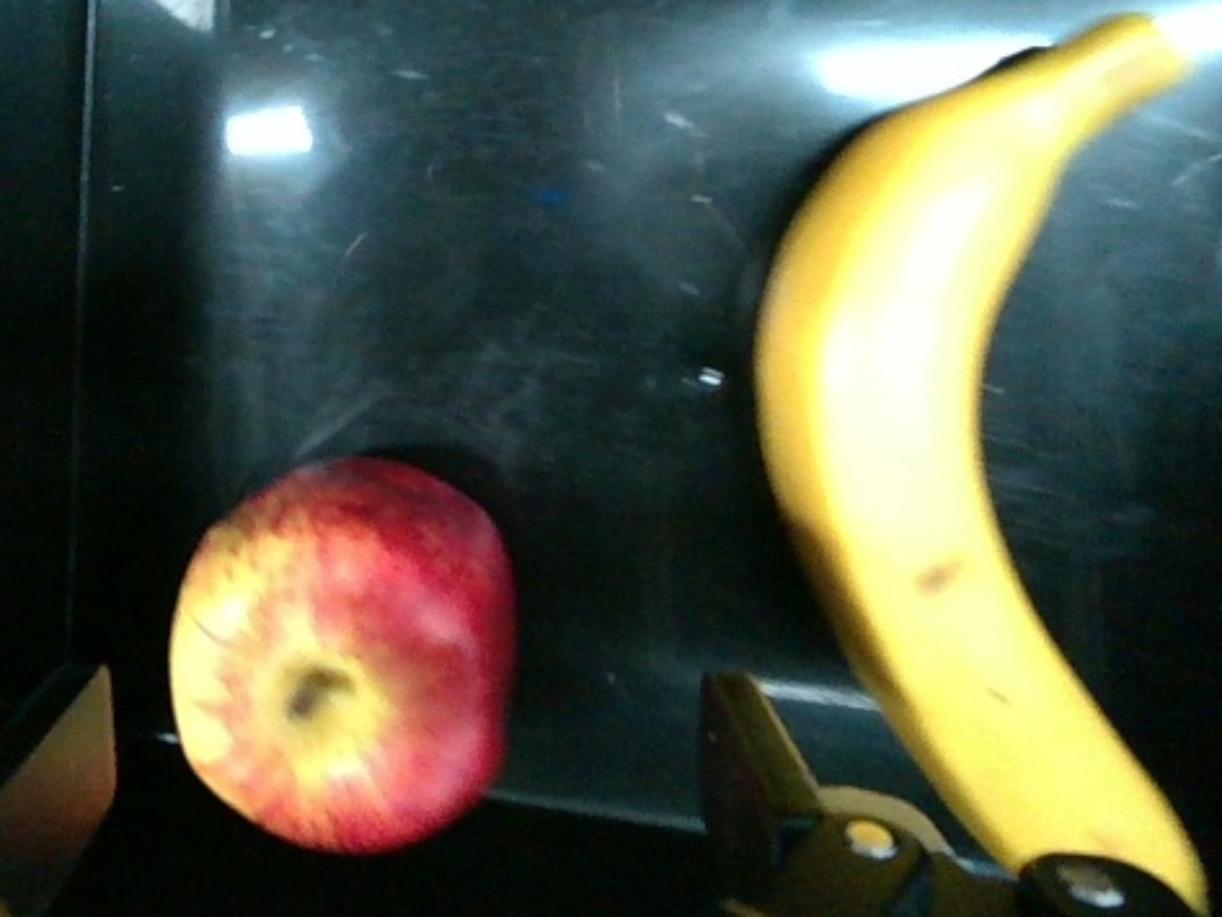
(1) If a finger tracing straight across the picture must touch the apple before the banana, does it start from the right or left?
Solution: Left
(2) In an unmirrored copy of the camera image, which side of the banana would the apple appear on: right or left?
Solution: Left
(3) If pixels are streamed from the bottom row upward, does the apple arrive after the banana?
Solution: No
